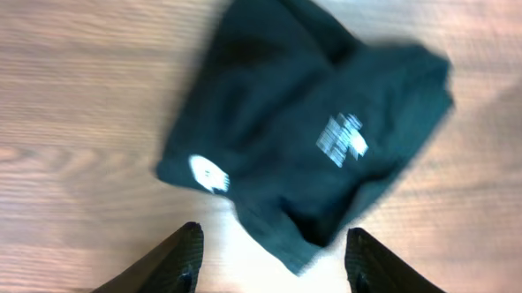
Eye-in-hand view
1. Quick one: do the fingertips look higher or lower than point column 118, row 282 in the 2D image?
higher
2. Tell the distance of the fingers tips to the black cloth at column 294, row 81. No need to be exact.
about 10 cm
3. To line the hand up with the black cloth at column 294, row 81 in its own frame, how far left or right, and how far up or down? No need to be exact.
1 cm to the right, 3 cm up
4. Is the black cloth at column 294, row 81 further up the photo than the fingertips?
yes
